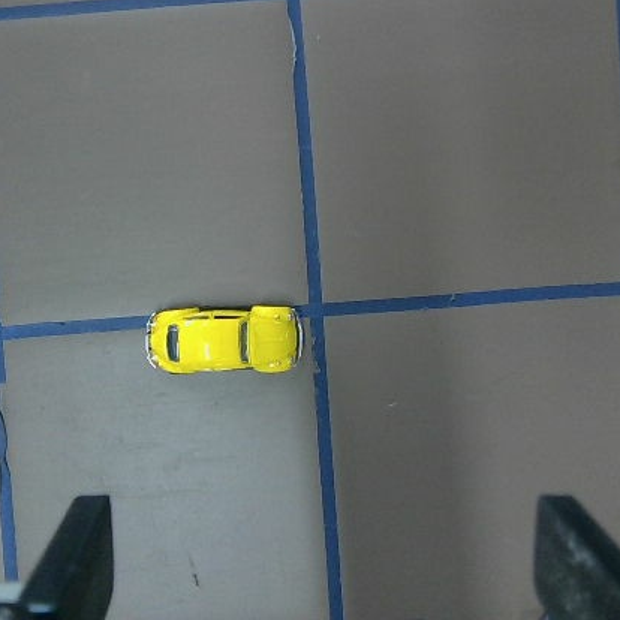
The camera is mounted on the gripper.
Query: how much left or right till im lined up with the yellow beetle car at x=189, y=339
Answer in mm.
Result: Looks like 64 millimetres left.
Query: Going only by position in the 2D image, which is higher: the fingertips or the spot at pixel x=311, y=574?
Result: In the 2D image, the fingertips appear higher than the spot at pixel x=311, y=574.
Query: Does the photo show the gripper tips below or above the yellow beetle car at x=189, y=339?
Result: The gripper tips appear below the yellow beetle car at x=189, y=339 in the photo.
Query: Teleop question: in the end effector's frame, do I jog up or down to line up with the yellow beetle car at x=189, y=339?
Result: The gripper should go down.
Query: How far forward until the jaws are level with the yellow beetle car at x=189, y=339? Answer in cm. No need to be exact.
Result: 32 centimetres in the pointing direction.
